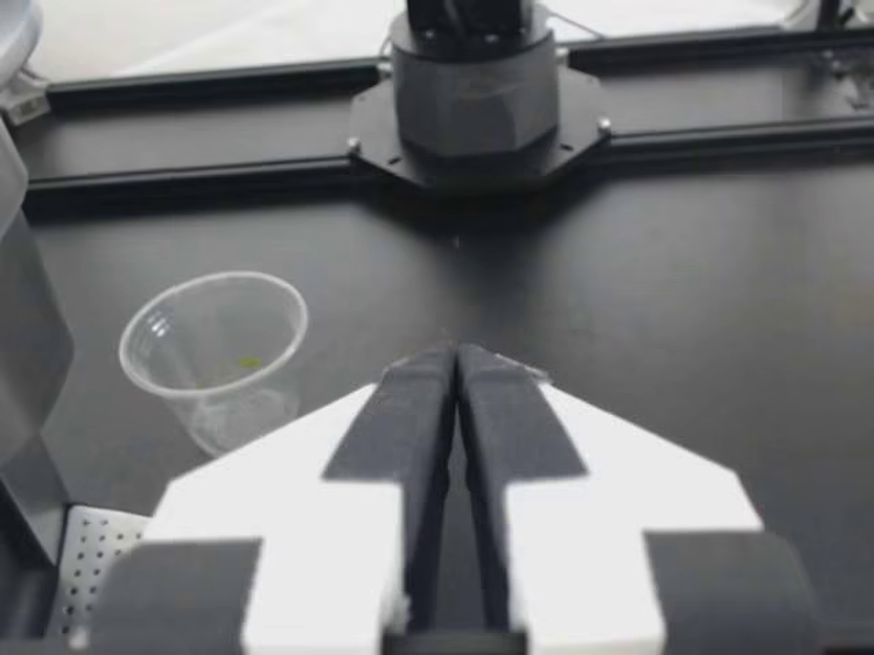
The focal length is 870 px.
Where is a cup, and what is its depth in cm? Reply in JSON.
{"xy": [213, 358], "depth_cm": 49.2}
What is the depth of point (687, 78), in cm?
73.6
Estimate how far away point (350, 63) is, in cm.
77.2
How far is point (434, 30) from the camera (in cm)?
61.1
